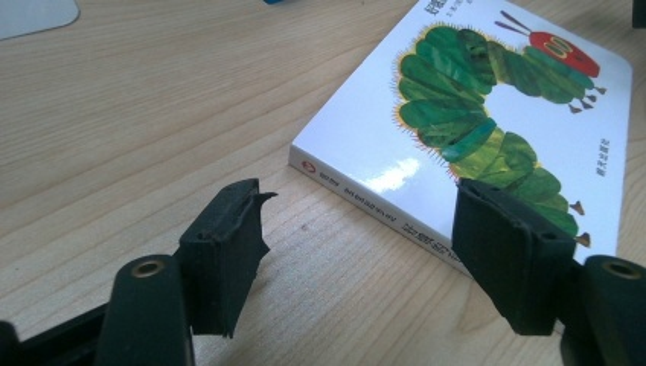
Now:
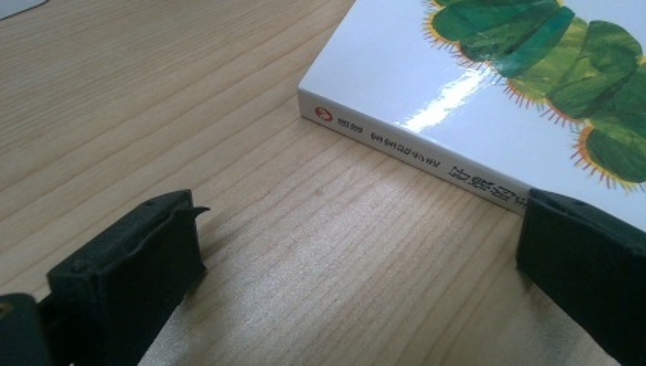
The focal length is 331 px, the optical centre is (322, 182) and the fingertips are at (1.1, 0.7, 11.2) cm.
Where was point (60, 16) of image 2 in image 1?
[83, 39]
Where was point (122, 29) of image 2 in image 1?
[141, 61]
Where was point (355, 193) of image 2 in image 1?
[332, 232]
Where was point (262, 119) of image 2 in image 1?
[261, 161]
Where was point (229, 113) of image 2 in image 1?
[233, 151]
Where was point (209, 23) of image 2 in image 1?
[220, 66]
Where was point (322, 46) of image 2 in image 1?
[315, 111]
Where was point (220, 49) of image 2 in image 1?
[228, 92]
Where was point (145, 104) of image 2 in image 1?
[160, 133]
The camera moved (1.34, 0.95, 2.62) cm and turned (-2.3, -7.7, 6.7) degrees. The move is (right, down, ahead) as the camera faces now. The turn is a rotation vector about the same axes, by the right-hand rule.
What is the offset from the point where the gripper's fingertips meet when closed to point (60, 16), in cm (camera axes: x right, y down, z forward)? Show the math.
Same point in image 1: (83, 39)
Lens distortion: small
Without the rotation = (83, 39) rotated by (2.3, 7.7, -6.7) degrees = (128, 60)
Parallax in x = 128 - 60 = 68 px
Pixels from centre = 128 - 322 = -194 px
Depth = (focal length * move right - pixels from centre * move ahead) / parallax = (331 * 1.34 - (-194) * 2.62) / 68 = (443.54 - (-508.28)) / 68 = 951.82 / 68 = 14.0 cm
Right of the camera = (x - centre x) * depth / focal length = (60 - 322) * 14.0 / 331 = -11.1 cm
Down from the camera = (y - centre y) * depth / focal length = (16 - 182) * 14.0 / 331 = -7.0 cm
From the fingertips = (right, down, depth) - fingertips = (-11.1, -7.0, 14.0) - (1.1, 0.7, 11.2) = (-12.2, -7.7, 2.8) cm
Is that point where the fingertips would close? no
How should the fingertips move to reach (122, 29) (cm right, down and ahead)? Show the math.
Same point in image 1: (141, 61)
Lens distortion: small
Without the rotation = (141, 61) rotated by (2.3, 7.7, -6.7) degrees = (180, 72)
Parallax in x = 180 - 122 = 58 px
Pixels from centre = 180 - 322 = -142 px
Depth = (focal length * move right - pixels from centre * move ahead) / parallax = (331 * 1.34 - (-142) * 2.62) / 58 = (443.54 - (-372.04)) / 58 = 815.58 / 58 = 14.1 cm
Right of the camera = (x - centre x) * depth / focal length = (122 - 322) * 14.1 / 331 = -8.5 cm
Down from the camera = (y - centre y) * depth / focal length = (29 - 182) * 14.1 / 331 = -6.5 cm
From the fingertips = (right, down, depth) - fingertips = (-8.5, -6.5, 14.1) - (1.1, 0.7, 11.2) = (-9.6, -7.2, 2.9) cm
Is that point where the fingertips would close? no
